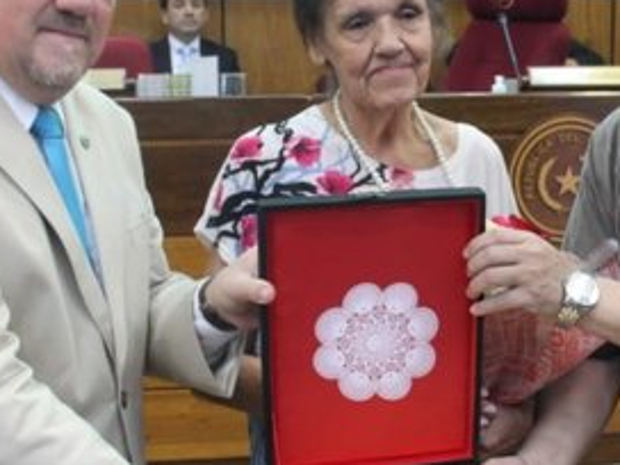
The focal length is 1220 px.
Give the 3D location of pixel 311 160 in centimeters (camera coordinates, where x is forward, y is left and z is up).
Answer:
(157, 0, 9)

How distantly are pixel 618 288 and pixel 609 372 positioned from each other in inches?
11.7

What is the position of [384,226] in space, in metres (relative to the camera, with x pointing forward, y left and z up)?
(1.26, -0.08, 0.01)

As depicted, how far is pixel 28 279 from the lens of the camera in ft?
4.05

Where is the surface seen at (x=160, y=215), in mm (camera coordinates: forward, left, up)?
(2951, 357, 41)

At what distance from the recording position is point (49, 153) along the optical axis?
1.33m

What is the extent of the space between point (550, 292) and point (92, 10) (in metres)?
0.55

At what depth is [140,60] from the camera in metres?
4.83

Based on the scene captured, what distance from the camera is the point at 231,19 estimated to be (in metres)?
6.14

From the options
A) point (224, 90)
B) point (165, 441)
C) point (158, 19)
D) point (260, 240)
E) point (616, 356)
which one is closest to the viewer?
point (260, 240)

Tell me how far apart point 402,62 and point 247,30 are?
185 inches

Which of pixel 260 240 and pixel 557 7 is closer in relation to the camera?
pixel 260 240

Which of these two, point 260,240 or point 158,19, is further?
point 158,19

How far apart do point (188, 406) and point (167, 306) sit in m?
1.50

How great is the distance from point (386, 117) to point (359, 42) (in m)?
0.11

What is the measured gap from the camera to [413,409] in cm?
135

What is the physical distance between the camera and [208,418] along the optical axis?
2.92 meters

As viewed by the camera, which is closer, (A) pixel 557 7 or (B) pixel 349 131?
(B) pixel 349 131

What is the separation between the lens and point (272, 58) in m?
6.23

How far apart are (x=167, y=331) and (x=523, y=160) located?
1.68m

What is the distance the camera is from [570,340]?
54.8 inches

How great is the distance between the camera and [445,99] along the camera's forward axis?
293cm

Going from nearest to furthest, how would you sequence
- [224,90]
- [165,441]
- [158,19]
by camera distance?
[165,441]
[224,90]
[158,19]
